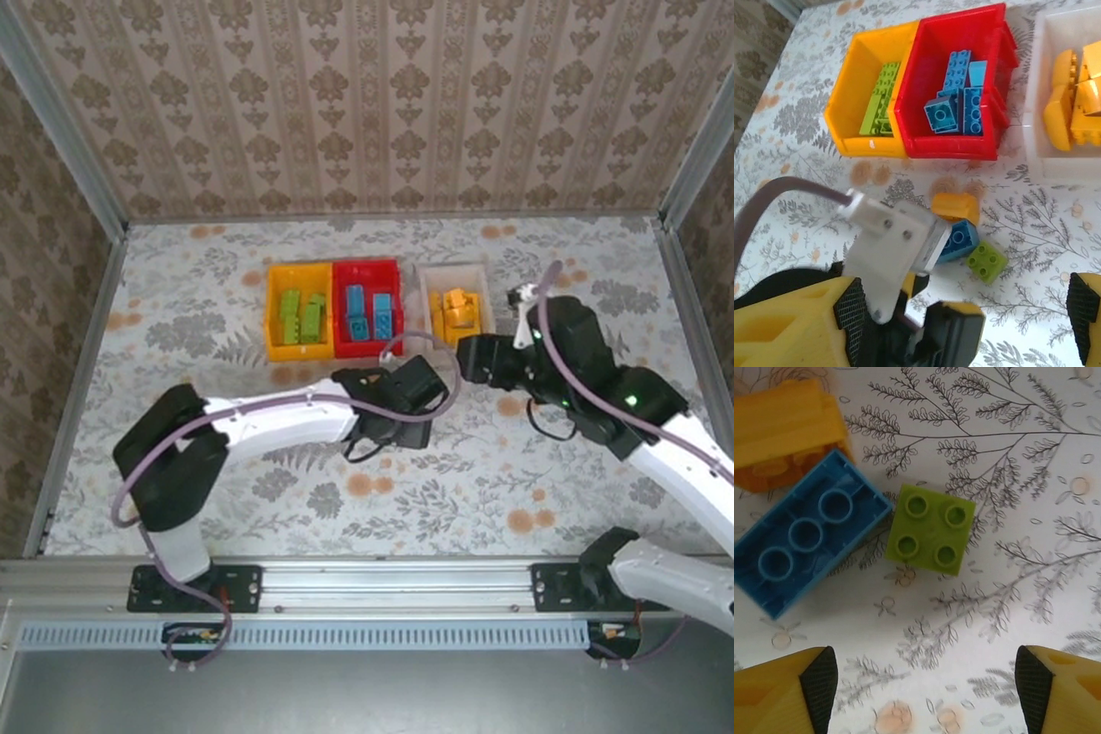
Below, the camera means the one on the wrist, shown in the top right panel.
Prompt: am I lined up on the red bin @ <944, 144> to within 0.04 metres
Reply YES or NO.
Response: NO

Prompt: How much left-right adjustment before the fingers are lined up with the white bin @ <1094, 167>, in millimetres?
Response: right: 124

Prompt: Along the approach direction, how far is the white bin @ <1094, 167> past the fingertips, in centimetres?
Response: 20.5

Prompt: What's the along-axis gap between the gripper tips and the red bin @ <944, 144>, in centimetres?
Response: 29.3

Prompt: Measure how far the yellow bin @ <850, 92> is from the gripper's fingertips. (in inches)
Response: 17.3

